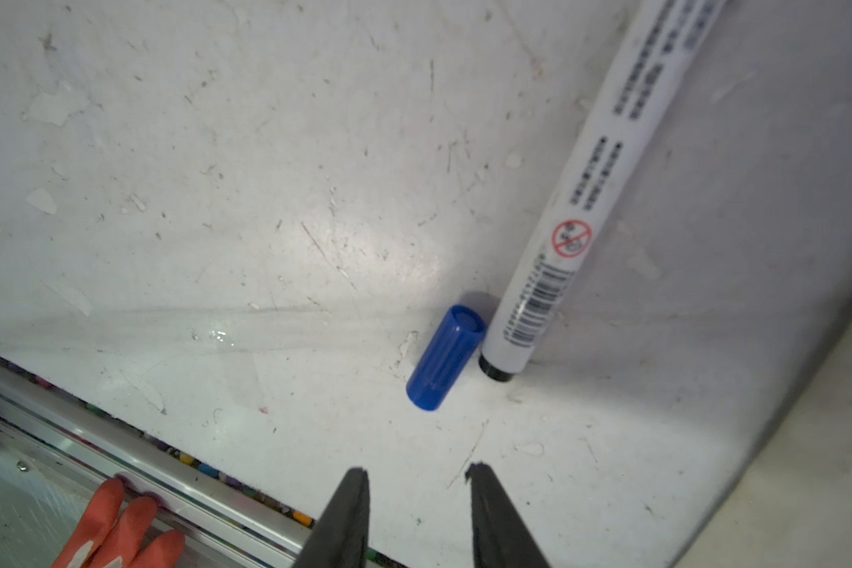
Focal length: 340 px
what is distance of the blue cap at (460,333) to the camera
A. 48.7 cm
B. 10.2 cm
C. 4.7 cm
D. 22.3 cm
B. 10.2 cm

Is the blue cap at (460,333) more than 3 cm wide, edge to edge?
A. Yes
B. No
B. No

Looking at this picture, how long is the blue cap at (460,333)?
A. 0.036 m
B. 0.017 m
A. 0.036 m

